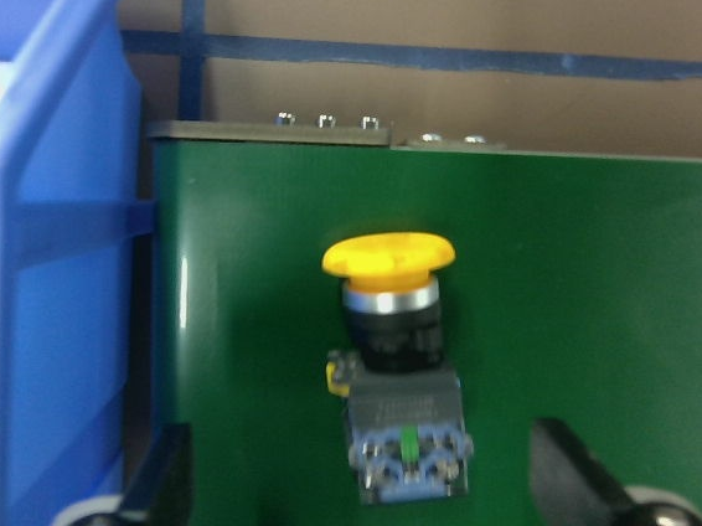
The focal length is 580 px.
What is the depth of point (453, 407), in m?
0.18
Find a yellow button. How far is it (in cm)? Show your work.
Pixel: (387, 262)
Edges: (323, 262), (450, 262)
Span in the image = 450 − 323 = 127 px
Physical span ≈ 4.1 cm
Distance from the camera = focal length × physical span ÷ span in the image = 580 × 4.1 ÷ 127 = 18.7 cm
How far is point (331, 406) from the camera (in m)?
0.19
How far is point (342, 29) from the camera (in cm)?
25.2
